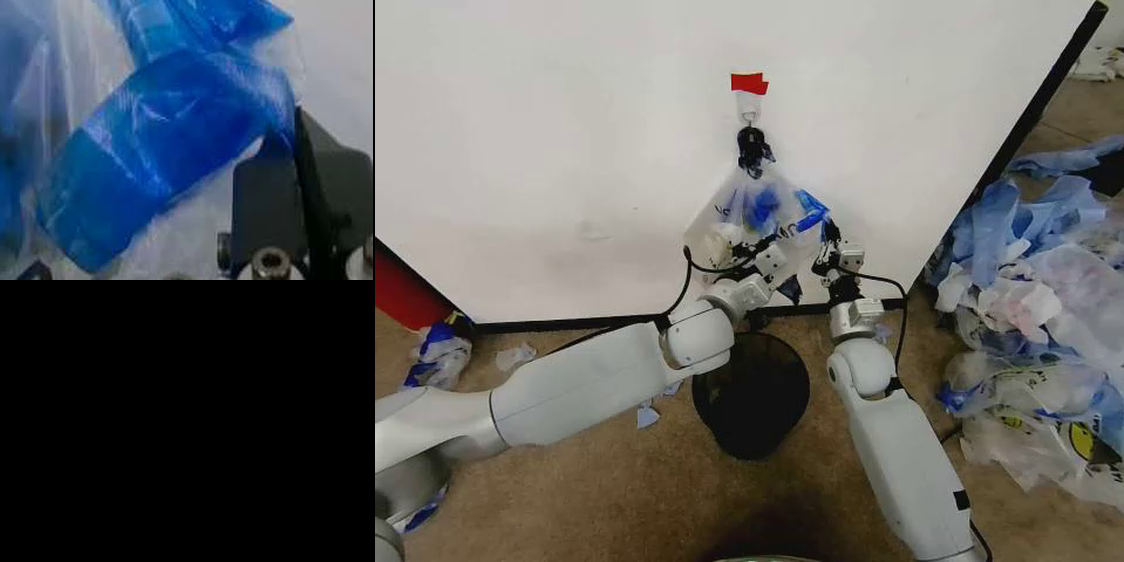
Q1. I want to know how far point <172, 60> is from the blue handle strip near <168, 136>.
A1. 15 mm.

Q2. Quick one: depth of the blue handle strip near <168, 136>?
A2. 121 mm.

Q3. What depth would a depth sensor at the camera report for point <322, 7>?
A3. 194 mm.

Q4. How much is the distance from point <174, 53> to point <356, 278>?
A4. 65 mm.

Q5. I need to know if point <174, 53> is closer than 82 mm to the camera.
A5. No.

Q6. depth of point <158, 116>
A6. 121 mm.

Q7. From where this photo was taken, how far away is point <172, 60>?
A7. 123 mm.

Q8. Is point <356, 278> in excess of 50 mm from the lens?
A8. Yes.

